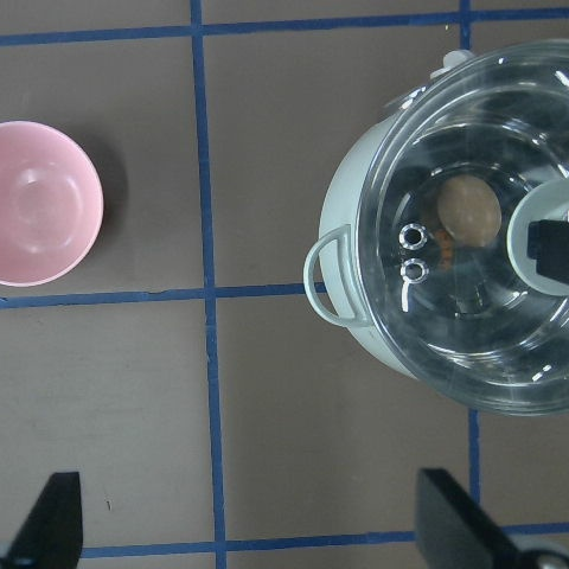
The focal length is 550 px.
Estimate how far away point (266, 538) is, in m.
0.513
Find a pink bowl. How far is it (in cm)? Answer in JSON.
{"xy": [21, 204], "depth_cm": 49.6}
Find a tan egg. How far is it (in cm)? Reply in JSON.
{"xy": [468, 210], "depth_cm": 42.4}
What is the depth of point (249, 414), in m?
0.509
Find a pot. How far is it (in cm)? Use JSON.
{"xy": [448, 234], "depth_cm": 43.5}
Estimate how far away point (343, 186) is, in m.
0.421
